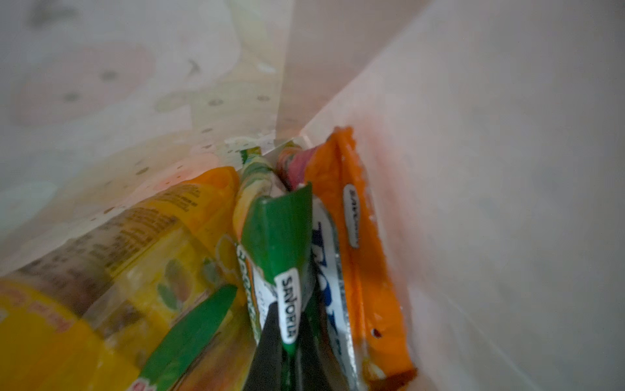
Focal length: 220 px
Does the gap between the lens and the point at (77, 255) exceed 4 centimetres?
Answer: Yes.
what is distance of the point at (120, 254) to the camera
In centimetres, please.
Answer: 10.3
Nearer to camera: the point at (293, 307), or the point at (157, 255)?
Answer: point at (293, 307)
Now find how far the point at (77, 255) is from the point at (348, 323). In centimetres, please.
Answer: 12.2
